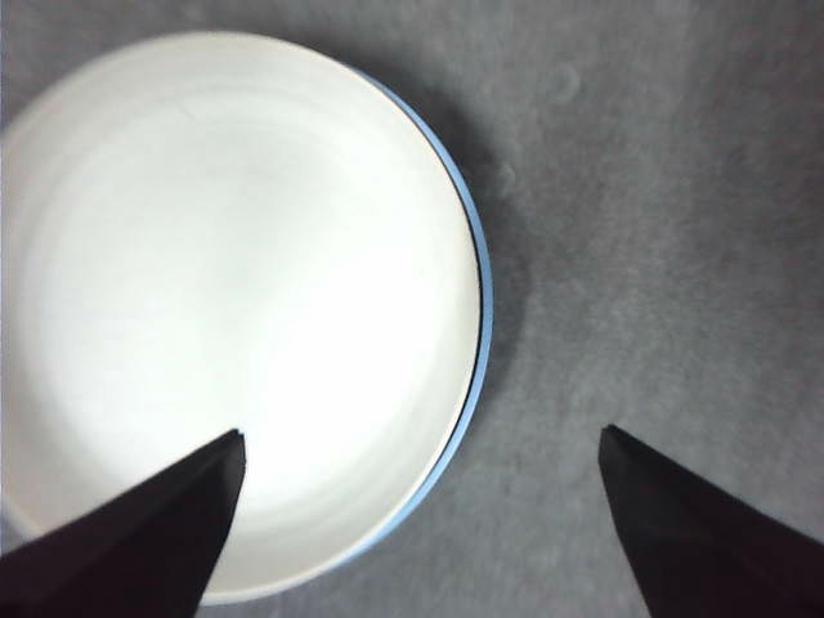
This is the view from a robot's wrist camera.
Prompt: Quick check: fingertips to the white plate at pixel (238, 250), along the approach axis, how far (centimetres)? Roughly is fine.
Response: 13 cm from the fingertips.

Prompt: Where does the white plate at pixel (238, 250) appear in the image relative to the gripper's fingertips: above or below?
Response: The white plate at pixel (238, 250) appears above the gripper's fingertips in the image.

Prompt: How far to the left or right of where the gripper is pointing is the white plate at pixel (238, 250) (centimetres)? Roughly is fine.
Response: Looks like 8 cm to the left.

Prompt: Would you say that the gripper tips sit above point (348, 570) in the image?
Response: Yes.

